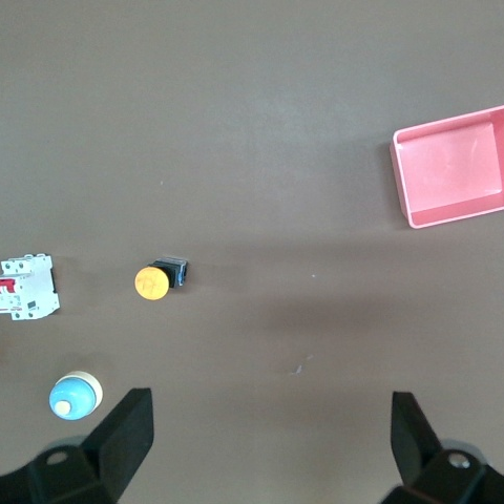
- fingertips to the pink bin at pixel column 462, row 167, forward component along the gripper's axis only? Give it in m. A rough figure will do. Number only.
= 0.36
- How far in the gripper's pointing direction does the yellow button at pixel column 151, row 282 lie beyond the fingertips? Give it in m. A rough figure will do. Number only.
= 0.30
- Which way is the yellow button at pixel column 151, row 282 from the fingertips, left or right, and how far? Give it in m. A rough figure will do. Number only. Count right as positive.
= -0.16
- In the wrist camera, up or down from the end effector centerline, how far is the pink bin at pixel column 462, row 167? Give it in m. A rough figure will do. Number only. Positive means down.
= -0.13
